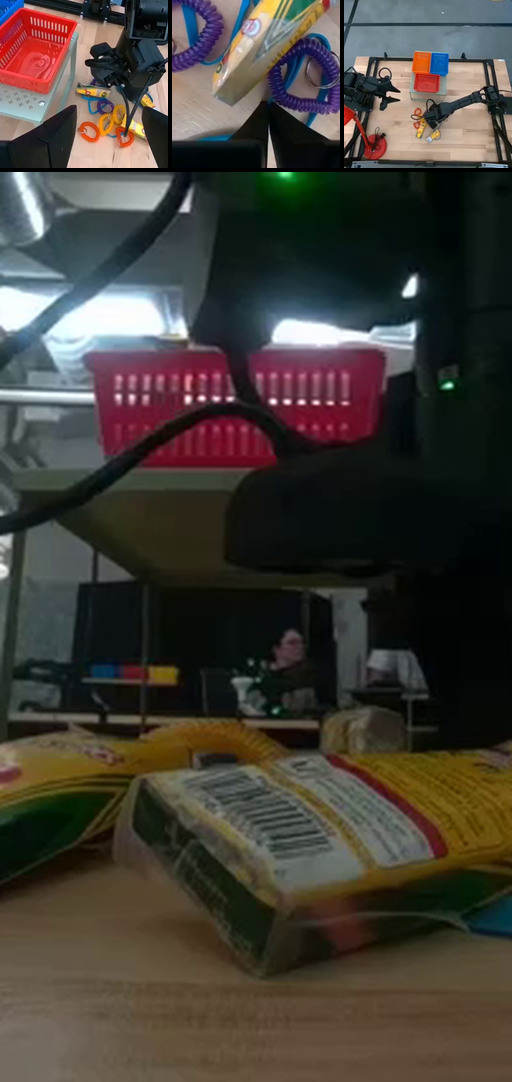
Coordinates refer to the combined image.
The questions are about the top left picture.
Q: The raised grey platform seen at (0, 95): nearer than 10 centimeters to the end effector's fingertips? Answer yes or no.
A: no
